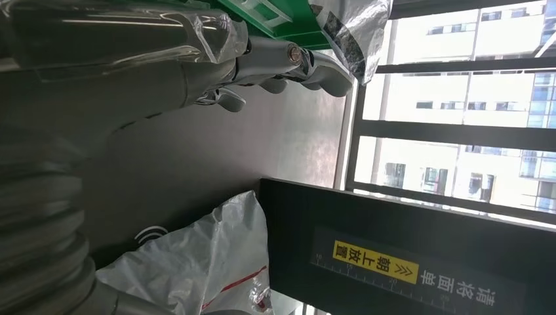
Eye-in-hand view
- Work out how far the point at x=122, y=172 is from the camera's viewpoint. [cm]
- 21.7 centimetres.
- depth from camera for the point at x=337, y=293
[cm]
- 32.1 centimetres.
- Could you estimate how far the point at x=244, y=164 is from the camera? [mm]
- 369 millimetres.
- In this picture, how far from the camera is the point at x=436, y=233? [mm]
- 273 millimetres.
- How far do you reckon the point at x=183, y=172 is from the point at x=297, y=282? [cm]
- 19.7 centimetres.
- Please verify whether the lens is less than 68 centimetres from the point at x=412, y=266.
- Yes.
